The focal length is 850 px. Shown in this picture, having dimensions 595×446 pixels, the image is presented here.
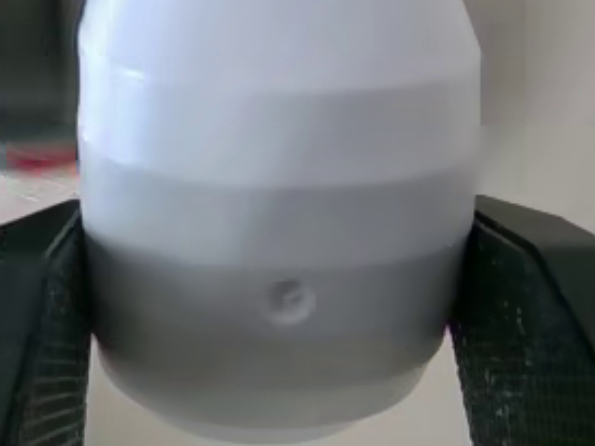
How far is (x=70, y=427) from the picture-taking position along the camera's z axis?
7.8 centimetres

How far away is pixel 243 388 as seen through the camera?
0.285ft

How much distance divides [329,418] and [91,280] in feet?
0.094

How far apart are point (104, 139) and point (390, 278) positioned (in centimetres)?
3.1

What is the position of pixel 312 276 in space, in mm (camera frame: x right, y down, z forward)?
(1, 5, 81)

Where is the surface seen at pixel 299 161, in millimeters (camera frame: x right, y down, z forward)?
(0, -6, 77)

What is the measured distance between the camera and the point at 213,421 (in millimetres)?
89

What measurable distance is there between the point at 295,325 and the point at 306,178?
0.015m

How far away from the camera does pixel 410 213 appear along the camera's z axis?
0.082 metres

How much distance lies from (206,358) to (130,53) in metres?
0.031

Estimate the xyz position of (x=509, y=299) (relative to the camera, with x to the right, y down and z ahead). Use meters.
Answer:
(0.019, 0.007, 0.083)

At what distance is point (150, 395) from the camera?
3.57 inches

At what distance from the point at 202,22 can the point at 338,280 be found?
2.8cm

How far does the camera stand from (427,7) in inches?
3.29

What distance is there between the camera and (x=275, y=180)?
7.8 centimetres

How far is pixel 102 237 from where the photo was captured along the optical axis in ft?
0.278

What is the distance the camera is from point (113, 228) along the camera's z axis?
0.083m
